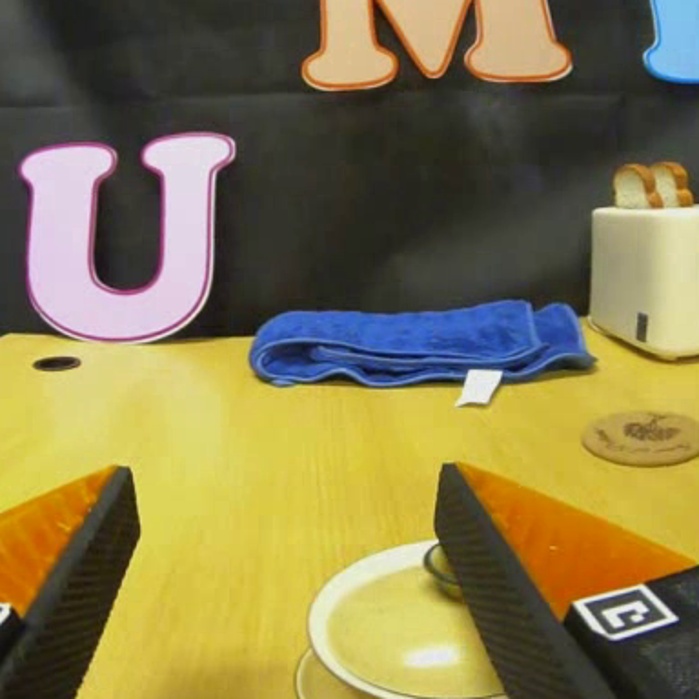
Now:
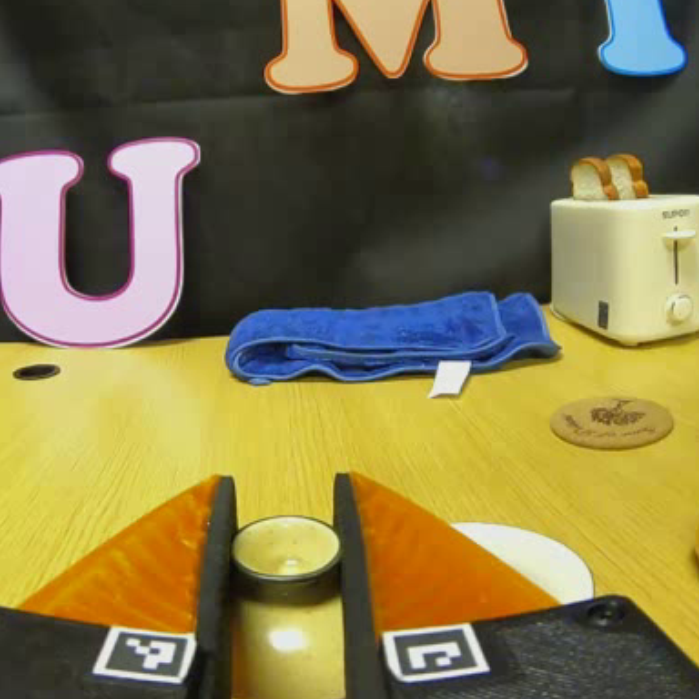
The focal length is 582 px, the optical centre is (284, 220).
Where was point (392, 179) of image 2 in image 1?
[430, 181]
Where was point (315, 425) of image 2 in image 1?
[337, 428]
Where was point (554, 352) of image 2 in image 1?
[589, 364]
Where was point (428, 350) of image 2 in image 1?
[459, 357]
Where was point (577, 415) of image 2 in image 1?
[611, 430]
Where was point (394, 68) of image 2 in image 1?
[434, 67]
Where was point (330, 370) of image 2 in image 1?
[356, 374]
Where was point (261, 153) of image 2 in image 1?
[297, 151]
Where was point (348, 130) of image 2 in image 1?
[386, 130]
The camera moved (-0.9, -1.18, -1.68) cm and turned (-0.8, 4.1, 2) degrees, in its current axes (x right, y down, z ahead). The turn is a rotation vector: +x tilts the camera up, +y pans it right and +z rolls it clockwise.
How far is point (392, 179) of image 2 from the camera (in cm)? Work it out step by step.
In image 1: (430, 181)
Lens distortion: small
Corrected for the turn = (430, 181) rotated by (0.8, -4.1, -2) degrees = (385, 169)
Disparity in y = 169 - 179 = -10 px
Pixels from centre = 169 - 220 = -51 px
Depth = (focal length · move down - pixels from centre · move ahead) / disparity = (582 · (-1.18) - (-51) · (-1.68)) / (-10) = (-686.76 - 85.68) / (-10) = -772.44 / (-10) = 77.2 cm
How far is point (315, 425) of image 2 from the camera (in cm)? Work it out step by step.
In image 1: (337, 428)
Lens distortion: too large to triangulate
Depth by eye ≈ 43.4 cm
